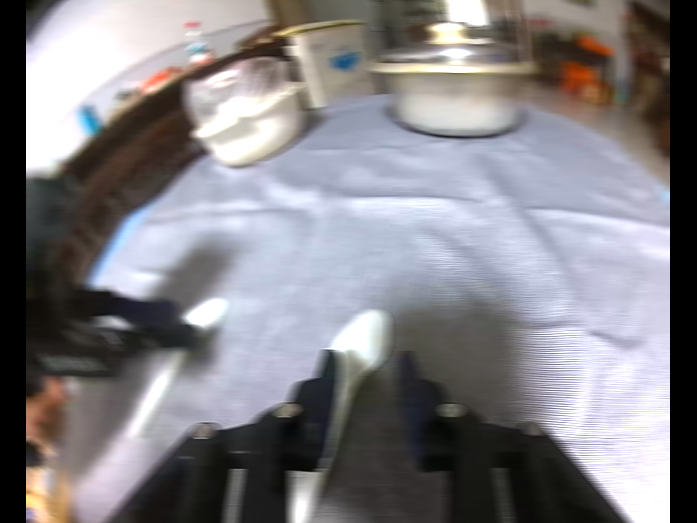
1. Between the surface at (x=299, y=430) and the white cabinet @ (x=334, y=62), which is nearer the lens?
surface at (x=299, y=430)
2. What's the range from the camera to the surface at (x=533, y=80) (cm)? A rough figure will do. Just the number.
249
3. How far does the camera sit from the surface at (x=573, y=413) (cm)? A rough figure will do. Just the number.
8
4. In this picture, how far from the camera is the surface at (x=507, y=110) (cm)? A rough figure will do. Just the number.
25
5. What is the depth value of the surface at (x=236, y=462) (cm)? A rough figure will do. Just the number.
6
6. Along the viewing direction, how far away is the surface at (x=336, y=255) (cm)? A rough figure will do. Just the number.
20
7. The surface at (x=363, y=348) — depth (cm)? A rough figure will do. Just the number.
14
